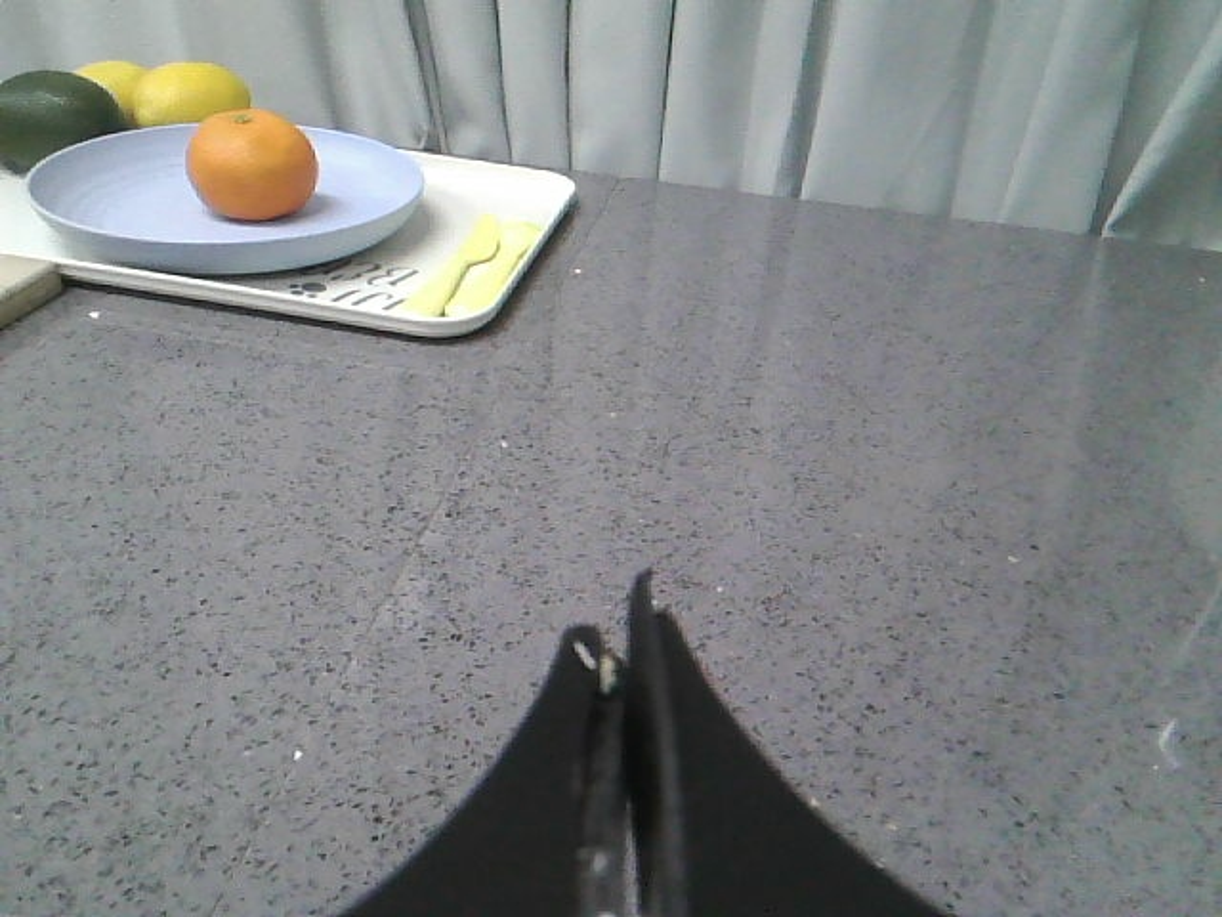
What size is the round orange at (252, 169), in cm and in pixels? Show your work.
Actual size ≈ 6.5 cm
Edges: (252, 109), (252, 220)
Size in pixels = 220 - 109 = 111 px
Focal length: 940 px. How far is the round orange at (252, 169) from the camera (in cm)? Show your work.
Depth = focal length × actual size / size in pixels = 940 × 6.5 / 111 = 55.0 cm
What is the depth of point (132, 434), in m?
0.394
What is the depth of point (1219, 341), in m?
0.565
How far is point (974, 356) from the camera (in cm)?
52.2
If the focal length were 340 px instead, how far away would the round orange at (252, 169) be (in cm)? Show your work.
Depth = focal length × actual size / size in pixels = 340 × 6.5 / 111 = 19.9 cm
